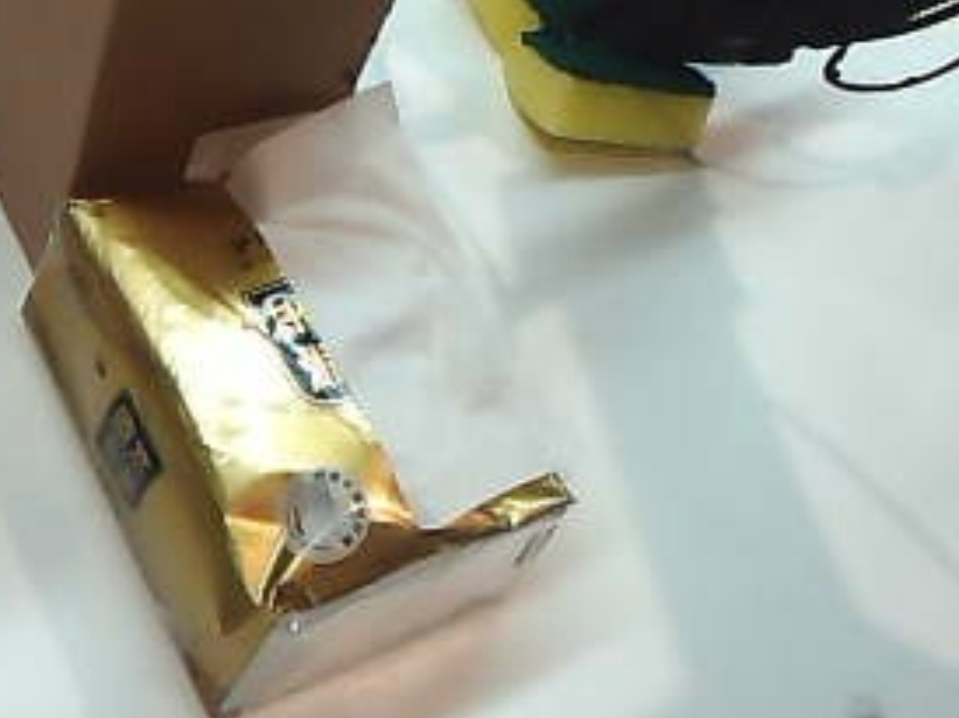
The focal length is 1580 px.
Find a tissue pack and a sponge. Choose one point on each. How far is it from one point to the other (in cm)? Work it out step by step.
Tissue pack: pixel (285, 555), depth: about 39.3 cm
Sponge: pixel (575, 85), depth: about 59.0 cm
Offset across the image: about 15.3 cm
Depth offset = 59.0 - 39.3 = 19.7 cm
Straight-line distance = sqrt(offset across the image^2 + depth offset^2) = sqrt(15.3^2 + 19.7^2) = 24.9 cm
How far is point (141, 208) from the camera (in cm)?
44.7
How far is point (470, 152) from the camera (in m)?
0.60
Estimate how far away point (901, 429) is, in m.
0.58
